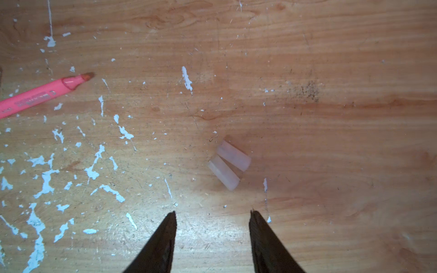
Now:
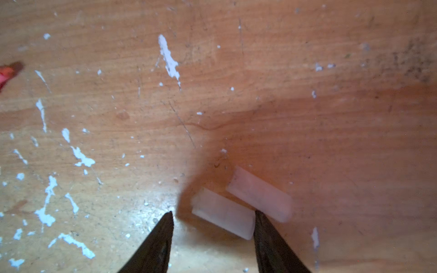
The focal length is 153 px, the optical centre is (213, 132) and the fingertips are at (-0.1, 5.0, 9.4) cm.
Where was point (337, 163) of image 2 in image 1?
[276, 141]
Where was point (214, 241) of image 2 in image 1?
[206, 188]
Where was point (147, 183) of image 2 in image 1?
[167, 151]
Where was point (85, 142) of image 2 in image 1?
[128, 124]
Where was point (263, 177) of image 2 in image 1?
[237, 148]
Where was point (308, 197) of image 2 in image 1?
[261, 160]
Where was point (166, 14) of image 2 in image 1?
[187, 56]
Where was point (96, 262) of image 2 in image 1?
[125, 204]
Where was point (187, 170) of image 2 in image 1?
[192, 143]
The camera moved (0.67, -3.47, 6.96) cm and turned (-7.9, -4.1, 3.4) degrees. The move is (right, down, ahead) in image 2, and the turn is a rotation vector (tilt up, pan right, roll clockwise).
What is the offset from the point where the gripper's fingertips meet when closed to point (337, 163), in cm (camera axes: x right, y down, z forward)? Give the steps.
Same point in image 1: (276, 141)
Lens distortion: small
Without the rotation = (276, 141) rotated by (7.9, 4.1, -3.4) degrees = (289, 116)
Shift in x = 289 − 337 = -48 px
Pixels from centre = 289 − 213 = 76 px
Depth = (focal length × move right − pixels from centre × move ahead) ÷ shift = (153 × 0.67 − 76 × 6.96) ÷ (-48) = (102.51 − 528.96) ÷ (-48) = -426.45 ÷ (-48) = 8.9 cm
Right of the camera = (x − centre x) × depth ÷ focal length = (337 − 213) × 8.9 ÷ 153 = 7.2 cm
Down from the camera = (y − centre y) × depth ÷ focal length = (163 − 132) × 8.9 ÷ 153 = 1.8 cm
Offset = (right, down, depth) − fingertips = (7.2, 1.8, 8.9) − (-0.1, 5.0, 9.4) = (7.3, -3.2, -0.5) cm
Between the fingers? no
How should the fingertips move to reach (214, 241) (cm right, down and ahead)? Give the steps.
Same point in image 1: (206, 188)
Lens distortion: small
Without the rotation = (206, 188) rotated by (7.9, 4.1, -3.4) degrees = (220, 165)
Shift in y = 165 − 241 = -76 px
Pixels from centre = 165 − 132 = 33 px
Depth = (focal length × move down − pixels from centre × move ahead) ÷ shift = (153 × (-3.47) − 33 × 6.96) ÷ (-76) = (-530.91 − 229.68) ÷ (-76) = -760.59 ÷ (-76) = 10.0 cm
Right of the camera ≈ 0.1 cm
Down from the camera ≈ 6.7 cm
Offset = (right, down, depth) − fingertips = (0.1, 6.7, 10.0) − (-0.1, 5.0, 9.4) = (0.2, 1.7, 0.6) cm
Between the fingers? maybe
